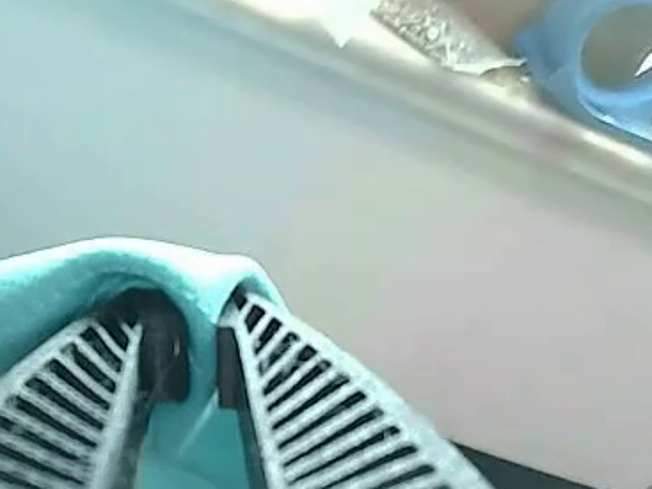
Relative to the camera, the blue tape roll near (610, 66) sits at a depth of 56cm.
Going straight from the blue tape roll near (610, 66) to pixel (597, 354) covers 20cm.
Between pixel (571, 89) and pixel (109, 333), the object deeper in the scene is pixel (571, 89).
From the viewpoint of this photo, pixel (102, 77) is 46cm away.
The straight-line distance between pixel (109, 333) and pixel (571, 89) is 44cm.
